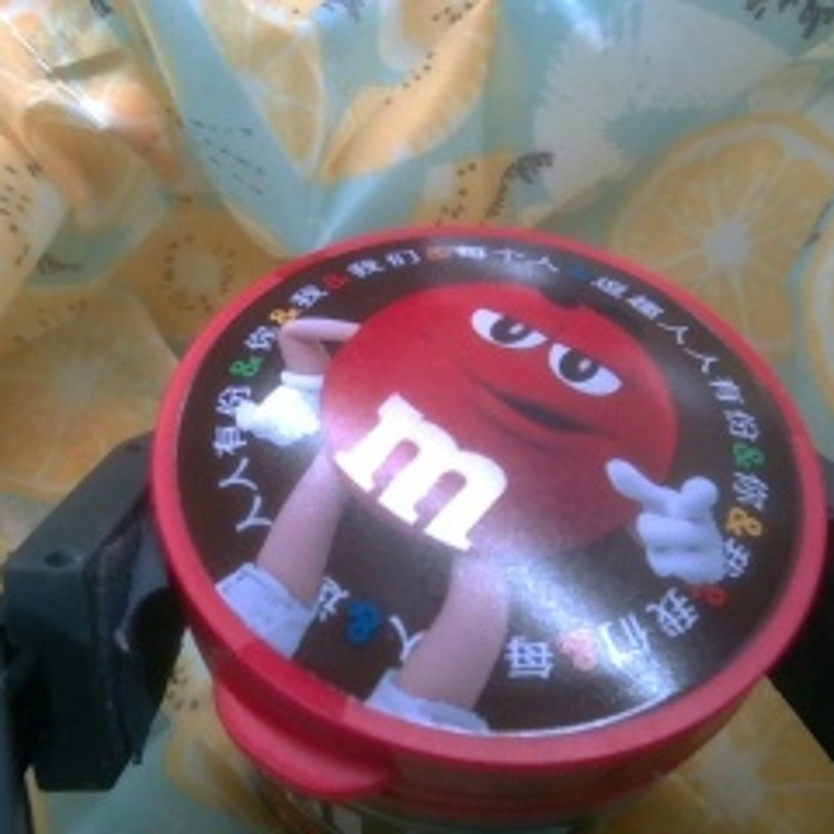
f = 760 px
The red-rimmed lid is approximately 64 millimeters in width.
Along the camera's viewing axis, the red-rimmed lid is 71 millimeters out.
